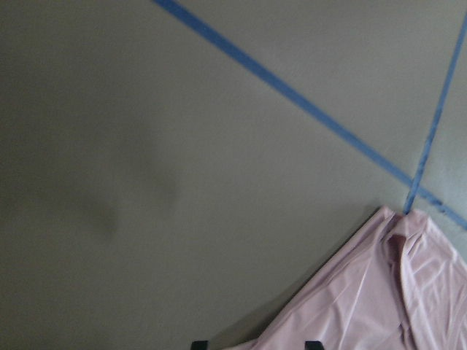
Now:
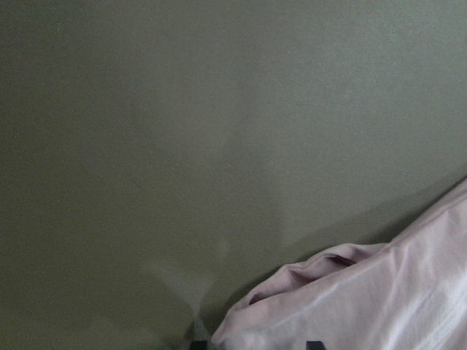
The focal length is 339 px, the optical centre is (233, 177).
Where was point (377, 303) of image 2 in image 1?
out of view
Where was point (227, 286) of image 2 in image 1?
out of view
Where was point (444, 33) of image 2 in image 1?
[276, 207]
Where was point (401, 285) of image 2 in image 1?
out of view
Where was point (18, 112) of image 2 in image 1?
out of view
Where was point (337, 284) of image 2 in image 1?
out of view
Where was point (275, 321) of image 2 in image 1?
out of view
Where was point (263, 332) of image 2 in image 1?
out of view
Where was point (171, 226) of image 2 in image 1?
out of view
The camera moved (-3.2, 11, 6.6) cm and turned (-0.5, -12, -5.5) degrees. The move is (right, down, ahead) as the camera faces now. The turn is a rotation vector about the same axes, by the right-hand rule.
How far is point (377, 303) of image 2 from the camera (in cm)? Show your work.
In image 1: out of view, so can't triangulate
Depth ≈ 18.3 cm
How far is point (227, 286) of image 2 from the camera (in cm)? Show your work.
In image 1: out of view, so can't triangulate
Depth ≈ 16.5 cm
